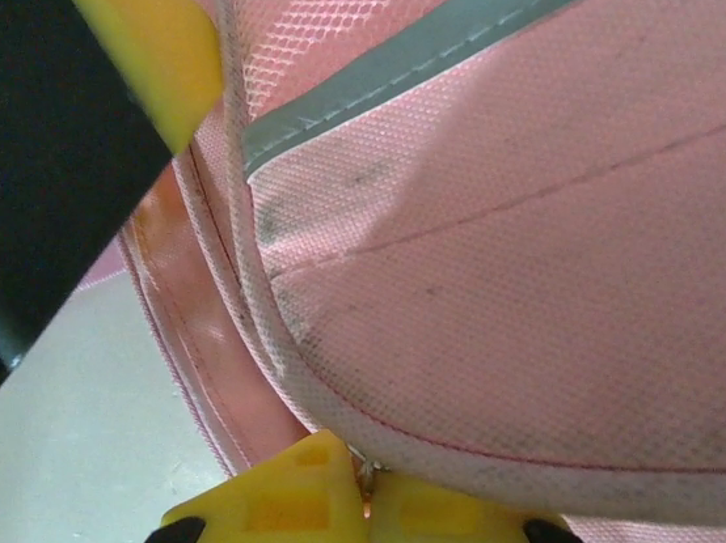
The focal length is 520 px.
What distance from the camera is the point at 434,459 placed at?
2.82 inches

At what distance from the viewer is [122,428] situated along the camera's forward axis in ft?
0.632

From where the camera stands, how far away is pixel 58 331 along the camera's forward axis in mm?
195

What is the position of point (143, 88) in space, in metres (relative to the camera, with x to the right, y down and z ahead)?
(-0.032, -0.026, 0.074)

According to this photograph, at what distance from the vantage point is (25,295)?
65 mm

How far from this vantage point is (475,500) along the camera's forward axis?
6.9 centimetres

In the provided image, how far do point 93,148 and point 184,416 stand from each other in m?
0.142

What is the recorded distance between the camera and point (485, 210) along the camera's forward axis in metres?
0.087

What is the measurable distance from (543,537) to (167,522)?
0.046 metres

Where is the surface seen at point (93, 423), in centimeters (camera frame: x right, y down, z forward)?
(-10.3, 5.8, 19.4)

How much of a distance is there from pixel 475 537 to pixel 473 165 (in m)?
0.058

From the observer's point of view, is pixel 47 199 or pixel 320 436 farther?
pixel 320 436

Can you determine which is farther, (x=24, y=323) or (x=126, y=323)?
(x=126, y=323)

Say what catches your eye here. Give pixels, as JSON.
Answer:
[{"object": "grey strip", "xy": [425, 50]}]

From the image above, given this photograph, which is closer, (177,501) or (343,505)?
(343,505)

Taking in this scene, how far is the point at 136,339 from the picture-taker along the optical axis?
0.623ft

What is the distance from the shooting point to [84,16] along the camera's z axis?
6.8 centimetres
